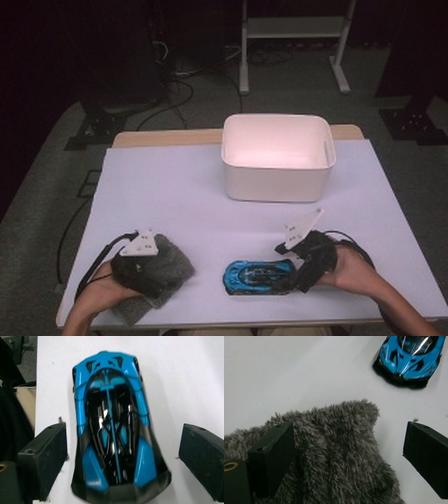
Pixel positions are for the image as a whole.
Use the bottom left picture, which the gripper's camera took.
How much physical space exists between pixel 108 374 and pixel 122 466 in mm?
84

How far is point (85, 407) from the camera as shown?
0.434ft

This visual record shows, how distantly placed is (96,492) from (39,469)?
52mm

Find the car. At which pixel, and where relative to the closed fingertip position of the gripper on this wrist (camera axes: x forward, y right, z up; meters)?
[114,437], offset (0.006, -0.004, -0.007)

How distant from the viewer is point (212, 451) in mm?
70

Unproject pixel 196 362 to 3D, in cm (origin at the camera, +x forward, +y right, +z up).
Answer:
(17.2, 9.5, 6.5)

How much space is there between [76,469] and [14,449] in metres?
0.170

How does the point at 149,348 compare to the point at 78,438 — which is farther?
the point at 149,348

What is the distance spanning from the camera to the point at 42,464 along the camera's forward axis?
6.4 centimetres

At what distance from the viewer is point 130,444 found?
0.117 metres

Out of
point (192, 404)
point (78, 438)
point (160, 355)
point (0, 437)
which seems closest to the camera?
point (78, 438)

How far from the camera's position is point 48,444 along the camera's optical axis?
0.227ft

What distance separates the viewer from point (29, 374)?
3.497 ft

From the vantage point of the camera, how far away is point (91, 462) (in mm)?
111

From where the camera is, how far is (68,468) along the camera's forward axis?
143mm

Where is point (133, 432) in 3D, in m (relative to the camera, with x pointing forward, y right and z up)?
(0.120, 0.017, -0.010)

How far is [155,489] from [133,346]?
16.2 cm

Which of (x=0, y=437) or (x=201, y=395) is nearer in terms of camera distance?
(x=201, y=395)
